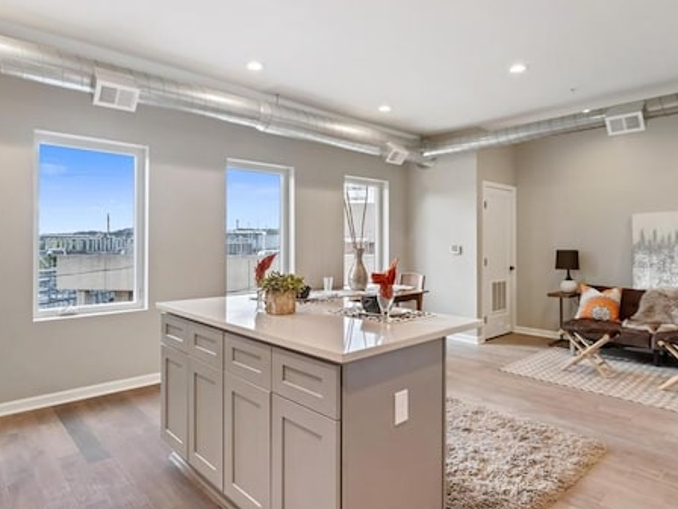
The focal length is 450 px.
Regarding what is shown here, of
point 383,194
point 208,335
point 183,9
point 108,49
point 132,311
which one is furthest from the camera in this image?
point 383,194

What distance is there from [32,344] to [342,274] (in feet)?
11.3

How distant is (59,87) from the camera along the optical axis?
3404mm

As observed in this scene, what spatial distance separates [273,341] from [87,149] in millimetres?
3129

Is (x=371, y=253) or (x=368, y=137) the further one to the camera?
(x=371, y=253)

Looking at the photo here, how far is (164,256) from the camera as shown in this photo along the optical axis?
14.0 feet

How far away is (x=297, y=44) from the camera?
11.0ft

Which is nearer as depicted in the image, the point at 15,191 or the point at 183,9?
the point at 183,9

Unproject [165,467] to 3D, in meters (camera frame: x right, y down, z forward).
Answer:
(-1.04, 1.27, 2.68)

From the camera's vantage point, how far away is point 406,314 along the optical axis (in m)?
2.33

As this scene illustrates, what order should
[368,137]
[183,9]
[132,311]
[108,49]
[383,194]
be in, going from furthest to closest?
[383,194] → [368,137] → [132,311] → [108,49] → [183,9]

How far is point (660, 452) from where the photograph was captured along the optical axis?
2.95m

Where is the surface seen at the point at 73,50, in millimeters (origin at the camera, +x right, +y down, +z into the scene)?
(-2072, -1588, 3412)

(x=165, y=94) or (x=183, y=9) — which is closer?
(x=183, y=9)

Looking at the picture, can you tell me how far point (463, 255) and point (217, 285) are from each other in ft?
11.1

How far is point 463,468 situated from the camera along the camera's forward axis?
8.75 feet

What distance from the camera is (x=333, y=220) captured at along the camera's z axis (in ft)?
18.8

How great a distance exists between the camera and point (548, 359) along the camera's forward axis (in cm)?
517

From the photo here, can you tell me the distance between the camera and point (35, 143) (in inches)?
139

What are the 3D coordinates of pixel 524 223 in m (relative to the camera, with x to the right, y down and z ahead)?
(2.70, -0.46, 6.59)

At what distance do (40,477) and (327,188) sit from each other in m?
4.10

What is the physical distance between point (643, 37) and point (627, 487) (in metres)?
3.04

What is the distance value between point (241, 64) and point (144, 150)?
1.26m
